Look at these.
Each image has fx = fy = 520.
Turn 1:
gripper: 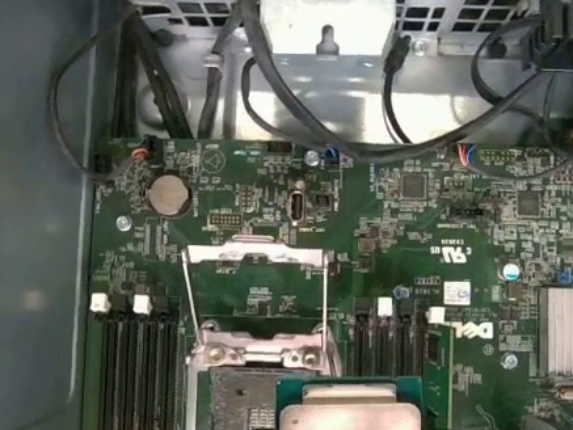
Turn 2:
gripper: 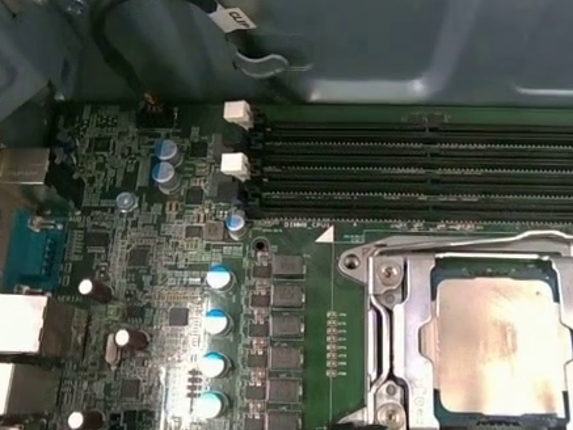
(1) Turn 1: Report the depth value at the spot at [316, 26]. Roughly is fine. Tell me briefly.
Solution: 190 mm.
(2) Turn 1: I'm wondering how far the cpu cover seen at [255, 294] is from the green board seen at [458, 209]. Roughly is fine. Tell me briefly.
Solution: Straight line: 109 mm.
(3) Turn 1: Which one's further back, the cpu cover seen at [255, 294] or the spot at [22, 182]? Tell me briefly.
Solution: That would be the cpu cover seen at [255, 294].
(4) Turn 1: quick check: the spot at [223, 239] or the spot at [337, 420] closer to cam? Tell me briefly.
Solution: The spot at [337, 420] is closer to the camera.
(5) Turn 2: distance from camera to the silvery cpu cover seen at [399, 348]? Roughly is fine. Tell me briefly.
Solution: About 164 mm.
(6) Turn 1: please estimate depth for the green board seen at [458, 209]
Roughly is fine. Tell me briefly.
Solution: I'd estimate 252 mm.
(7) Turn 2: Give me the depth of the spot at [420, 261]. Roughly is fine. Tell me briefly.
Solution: That's 172 mm.
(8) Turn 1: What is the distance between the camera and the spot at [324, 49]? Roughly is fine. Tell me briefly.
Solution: 189 mm from the camera.
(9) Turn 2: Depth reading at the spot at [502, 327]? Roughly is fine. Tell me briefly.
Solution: Looks like 161 mm.
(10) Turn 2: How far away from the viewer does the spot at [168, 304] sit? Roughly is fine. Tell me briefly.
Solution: Looks like 180 mm.
